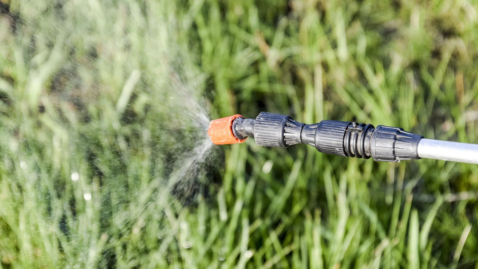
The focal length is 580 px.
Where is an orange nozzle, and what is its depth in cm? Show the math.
Position in the image: (223, 130)
Opposite edges: (209, 136), (243, 117)
Size in the image = √((243 - 209)² + (136 - 117)²) = 39 px
True size ≈ 2.4 cm
Depth = focal length × true size / size in the image = 580 × 2.4 / 39 = 35.7 cm
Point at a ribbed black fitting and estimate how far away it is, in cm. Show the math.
Position in the image: (394, 144)
Opposite edges: (371, 142), (418, 146)
Size in the image = √((418 - 371)² + (146 - 142)²) = 47 px
True size ≈ 2.5 cm
Depth = focal length × true size / size in the image = 580 × 2.5 / 47 = 30.9 cm
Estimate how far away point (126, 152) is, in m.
0.45
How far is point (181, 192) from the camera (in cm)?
44.6
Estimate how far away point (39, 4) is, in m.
0.48
